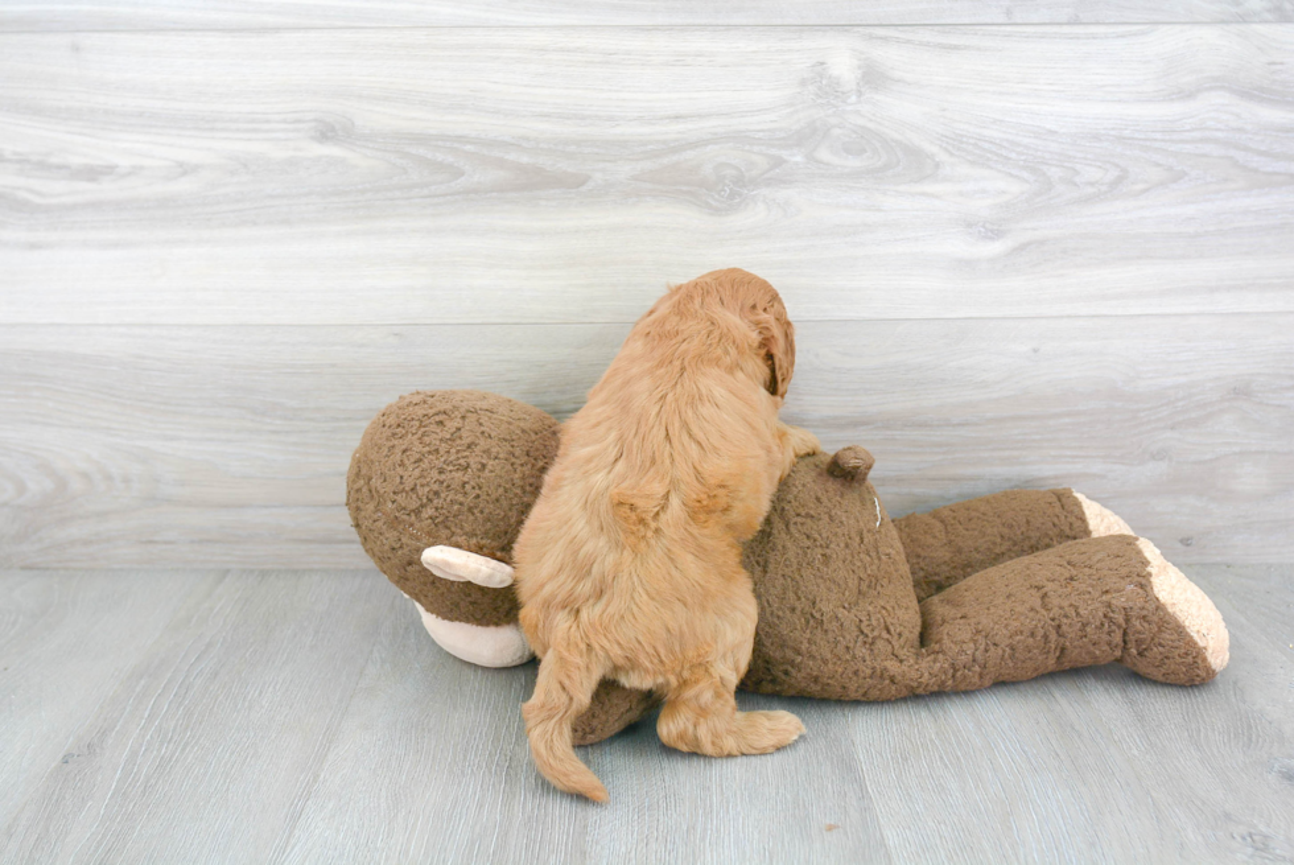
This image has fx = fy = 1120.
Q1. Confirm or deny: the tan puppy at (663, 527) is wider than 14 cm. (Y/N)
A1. N

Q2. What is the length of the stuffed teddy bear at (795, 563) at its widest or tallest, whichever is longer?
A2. 55 cm

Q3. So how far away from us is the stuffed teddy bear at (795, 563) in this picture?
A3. 69 cm

